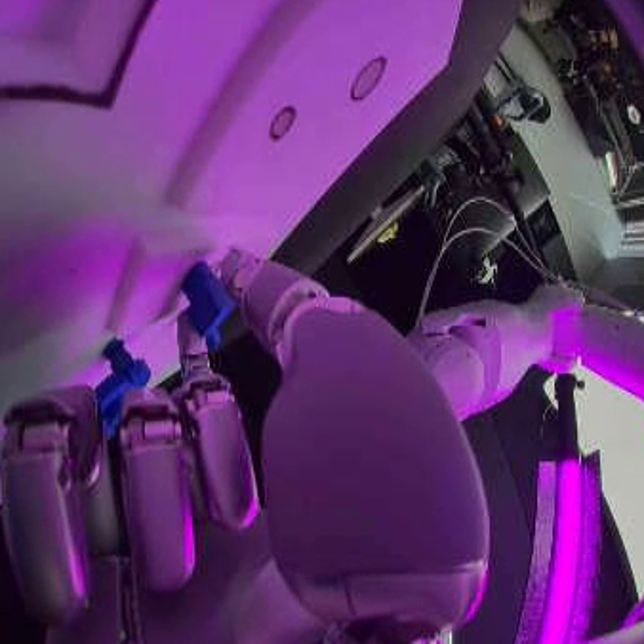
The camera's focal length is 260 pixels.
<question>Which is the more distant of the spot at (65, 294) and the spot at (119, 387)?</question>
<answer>The spot at (119, 387)</answer>
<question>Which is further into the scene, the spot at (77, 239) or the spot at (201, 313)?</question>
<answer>The spot at (201, 313)</answer>
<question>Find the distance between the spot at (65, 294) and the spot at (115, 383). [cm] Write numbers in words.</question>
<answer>Ten centimetres</answer>
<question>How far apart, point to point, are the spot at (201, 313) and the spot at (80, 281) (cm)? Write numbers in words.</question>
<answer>Six centimetres</answer>
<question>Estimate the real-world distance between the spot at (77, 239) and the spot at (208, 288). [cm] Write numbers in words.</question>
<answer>Seven centimetres</answer>
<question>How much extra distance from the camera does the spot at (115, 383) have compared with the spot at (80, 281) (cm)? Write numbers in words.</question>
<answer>Seven centimetres</answer>
